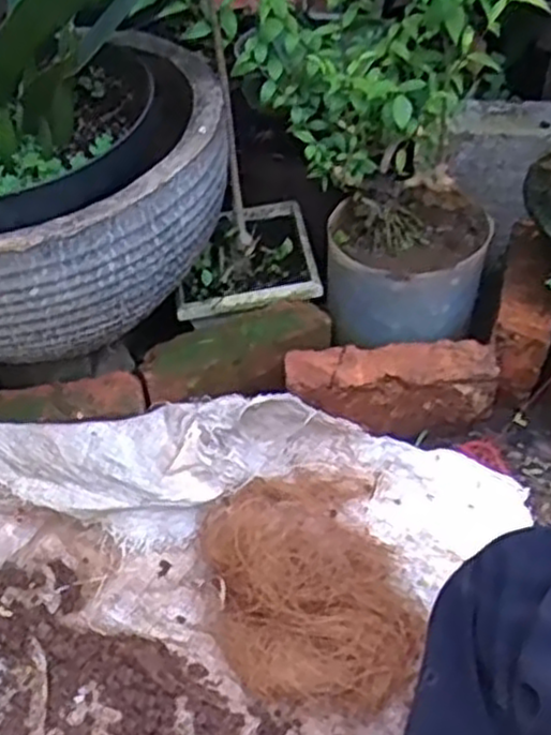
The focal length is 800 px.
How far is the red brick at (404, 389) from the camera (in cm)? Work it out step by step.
Edges: (286, 388), (499, 373)
Real span ≈ 20.8 cm
Apparent span = √((499 - 286)² + (388 - 373)²) = 214 px
Depth = focal length · real span / apparent span = 800 · 20.8 / 214 = 77.8 cm
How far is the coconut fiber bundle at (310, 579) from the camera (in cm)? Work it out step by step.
Edges: (310, 469), (310, 708)
Real span ≈ 20.4 cm
Apparent span = 708 - 469 = 239 px
Depth = focal length · real span / apparent span = 800 · 20.4 / 239 = 68.3 cm
